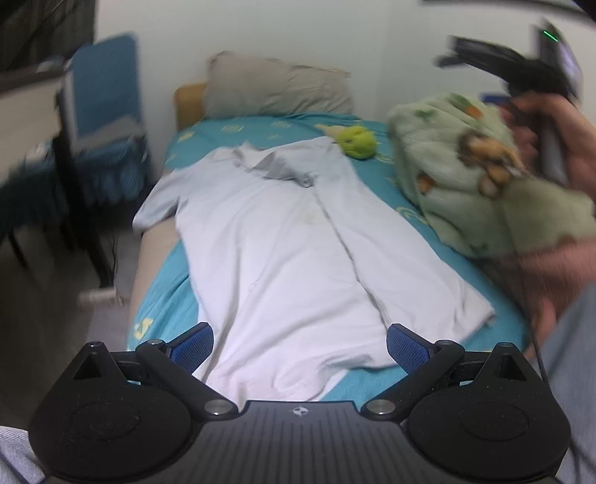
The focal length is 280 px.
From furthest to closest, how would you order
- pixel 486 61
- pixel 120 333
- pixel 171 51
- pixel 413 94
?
pixel 413 94, pixel 171 51, pixel 120 333, pixel 486 61

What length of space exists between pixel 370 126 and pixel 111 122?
4.108 feet

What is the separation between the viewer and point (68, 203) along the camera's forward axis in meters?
0.630

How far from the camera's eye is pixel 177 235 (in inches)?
16.68

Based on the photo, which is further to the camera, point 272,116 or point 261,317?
point 272,116

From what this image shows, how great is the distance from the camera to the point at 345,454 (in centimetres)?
4.4

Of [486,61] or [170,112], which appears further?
[170,112]

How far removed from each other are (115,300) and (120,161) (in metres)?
0.511

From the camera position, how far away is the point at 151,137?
1.183 m

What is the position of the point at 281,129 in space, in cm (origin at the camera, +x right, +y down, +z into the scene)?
(-7.5, -49.7, 97.9)

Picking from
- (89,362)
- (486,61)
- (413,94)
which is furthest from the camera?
(413,94)

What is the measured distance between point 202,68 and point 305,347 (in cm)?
136.7

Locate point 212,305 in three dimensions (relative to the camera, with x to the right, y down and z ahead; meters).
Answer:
(-0.103, 0.054, 0.306)

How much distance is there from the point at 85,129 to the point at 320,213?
4.327ft

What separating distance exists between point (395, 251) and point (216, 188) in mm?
350

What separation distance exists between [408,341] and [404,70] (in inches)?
60.32

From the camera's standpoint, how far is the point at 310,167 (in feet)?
1.981

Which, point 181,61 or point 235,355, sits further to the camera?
point 181,61

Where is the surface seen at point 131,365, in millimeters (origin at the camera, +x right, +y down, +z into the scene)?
(-59, 37, 78)

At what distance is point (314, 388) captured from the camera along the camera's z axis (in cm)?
24.1

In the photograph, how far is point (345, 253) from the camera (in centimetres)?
39.2

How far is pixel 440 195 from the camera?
463mm

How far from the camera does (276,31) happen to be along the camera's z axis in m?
1.033
